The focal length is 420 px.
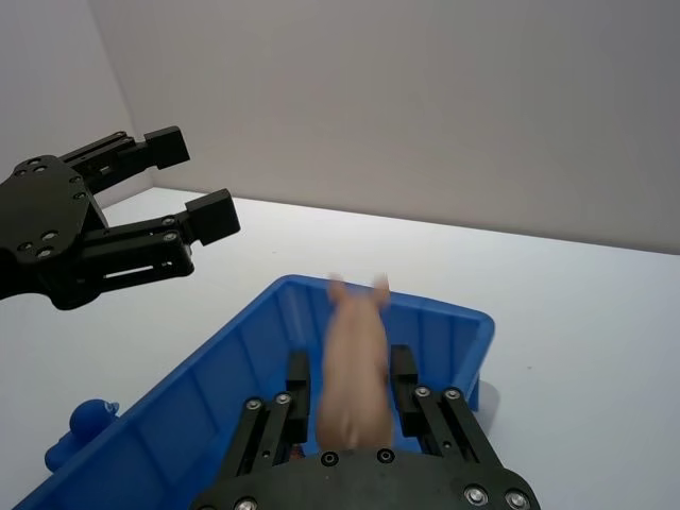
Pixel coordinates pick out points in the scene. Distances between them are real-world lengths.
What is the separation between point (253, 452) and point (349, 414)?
37mm

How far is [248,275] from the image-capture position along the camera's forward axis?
1.666ft

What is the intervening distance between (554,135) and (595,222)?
0.349ft

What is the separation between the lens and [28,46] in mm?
608

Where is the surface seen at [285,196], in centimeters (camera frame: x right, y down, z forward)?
(-8.5, -9.4, 66.7)

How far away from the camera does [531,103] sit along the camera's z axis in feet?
1.378

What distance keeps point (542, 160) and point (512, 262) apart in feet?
0.372

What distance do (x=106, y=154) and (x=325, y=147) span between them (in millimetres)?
401

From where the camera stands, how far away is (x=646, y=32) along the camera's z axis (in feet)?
1.144

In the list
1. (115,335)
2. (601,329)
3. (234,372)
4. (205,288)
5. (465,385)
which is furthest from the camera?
(205,288)

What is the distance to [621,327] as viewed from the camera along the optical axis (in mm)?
344

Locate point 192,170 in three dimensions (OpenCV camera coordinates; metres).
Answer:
(-0.265, -0.154, 0.757)

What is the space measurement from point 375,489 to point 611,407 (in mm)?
266

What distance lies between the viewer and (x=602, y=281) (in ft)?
1.290

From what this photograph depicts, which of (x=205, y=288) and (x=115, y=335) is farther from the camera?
(x=205, y=288)

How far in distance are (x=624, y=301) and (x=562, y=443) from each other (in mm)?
168

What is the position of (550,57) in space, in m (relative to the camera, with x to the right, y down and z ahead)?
(0.201, -0.187, 0.392)

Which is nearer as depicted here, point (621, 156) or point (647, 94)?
point (647, 94)

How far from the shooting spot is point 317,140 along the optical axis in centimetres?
58.1

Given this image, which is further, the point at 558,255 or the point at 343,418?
the point at 558,255

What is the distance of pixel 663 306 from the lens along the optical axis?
0.354 m

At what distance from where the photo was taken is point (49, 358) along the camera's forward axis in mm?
430

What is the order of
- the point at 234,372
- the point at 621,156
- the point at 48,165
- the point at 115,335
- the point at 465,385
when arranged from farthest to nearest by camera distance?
the point at 115,335, the point at 621,156, the point at 234,372, the point at 465,385, the point at 48,165
